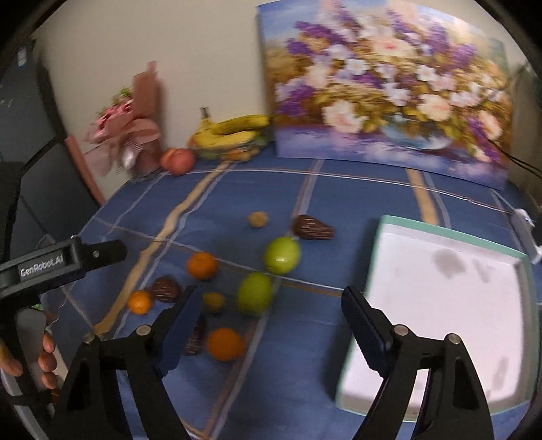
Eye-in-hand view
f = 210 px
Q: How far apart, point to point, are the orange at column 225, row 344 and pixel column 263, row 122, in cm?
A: 43.5 cm.
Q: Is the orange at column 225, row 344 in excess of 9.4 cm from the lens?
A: Yes.
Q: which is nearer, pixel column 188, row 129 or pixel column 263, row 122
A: Pixel column 263, row 122.
